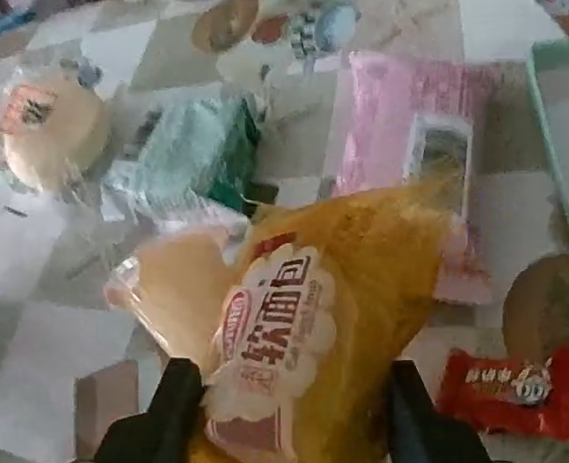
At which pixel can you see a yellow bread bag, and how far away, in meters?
(319, 315), 0.104 meters

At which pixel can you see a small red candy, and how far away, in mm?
(508,389), 133 mm

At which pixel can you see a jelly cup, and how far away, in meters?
[180,288], 0.160 meters

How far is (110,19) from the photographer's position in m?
0.345

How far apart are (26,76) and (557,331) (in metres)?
0.263

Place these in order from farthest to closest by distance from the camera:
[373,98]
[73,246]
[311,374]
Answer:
[73,246], [373,98], [311,374]

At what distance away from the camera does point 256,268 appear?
119 millimetres

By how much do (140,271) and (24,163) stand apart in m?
0.124

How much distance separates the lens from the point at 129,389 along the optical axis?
183 mm

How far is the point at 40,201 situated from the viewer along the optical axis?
0.264 metres

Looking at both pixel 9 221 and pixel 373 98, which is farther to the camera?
pixel 9 221

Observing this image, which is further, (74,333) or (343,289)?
(74,333)

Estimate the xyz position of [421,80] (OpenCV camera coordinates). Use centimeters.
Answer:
(4.9, -5.4, 18.5)

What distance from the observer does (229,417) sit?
0.326 ft

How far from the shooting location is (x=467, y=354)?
0.516ft

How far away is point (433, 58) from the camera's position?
241 mm

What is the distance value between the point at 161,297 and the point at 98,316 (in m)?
0.061

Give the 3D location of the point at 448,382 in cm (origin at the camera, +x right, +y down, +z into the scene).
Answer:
(4.7, 4.3, 14.7)

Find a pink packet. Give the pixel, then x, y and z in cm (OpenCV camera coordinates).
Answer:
(407,121), at (4.1, -3.7, 17.5)

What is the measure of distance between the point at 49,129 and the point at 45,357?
0.350 feet

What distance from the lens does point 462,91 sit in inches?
7.15

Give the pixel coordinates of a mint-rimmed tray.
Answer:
(564,153)
